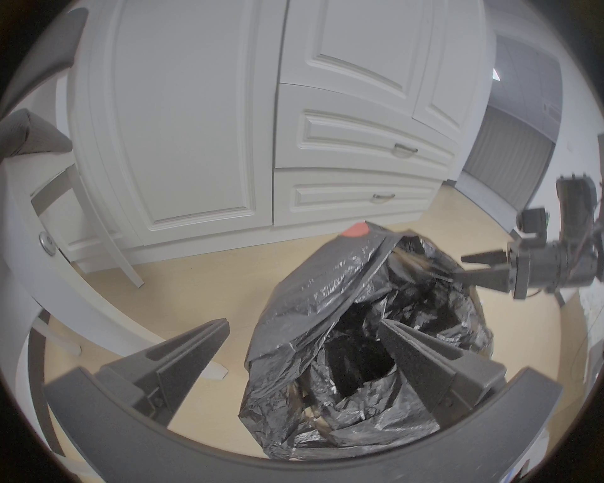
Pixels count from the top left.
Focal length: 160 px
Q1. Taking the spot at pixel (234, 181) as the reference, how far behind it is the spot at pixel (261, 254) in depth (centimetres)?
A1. About 15.9 centimeters.

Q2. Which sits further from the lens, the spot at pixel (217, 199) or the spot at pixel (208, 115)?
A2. The spot at pixel (217, 199).

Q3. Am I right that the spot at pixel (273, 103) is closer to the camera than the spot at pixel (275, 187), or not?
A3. Yes.

